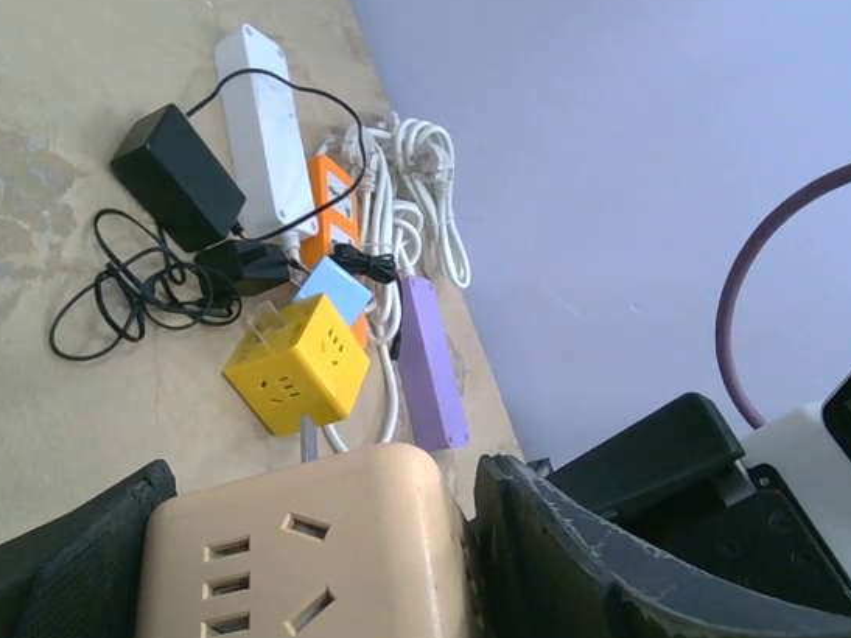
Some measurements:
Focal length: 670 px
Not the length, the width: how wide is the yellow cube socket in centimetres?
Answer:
7.7 cm
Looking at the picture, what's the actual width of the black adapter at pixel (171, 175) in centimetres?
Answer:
5.2 cm
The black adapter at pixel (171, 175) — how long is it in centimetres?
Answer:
7.8 cm
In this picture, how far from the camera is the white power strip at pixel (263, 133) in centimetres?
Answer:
46.3 cm
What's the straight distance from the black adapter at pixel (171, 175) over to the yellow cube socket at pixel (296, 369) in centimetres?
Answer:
12.8 cm
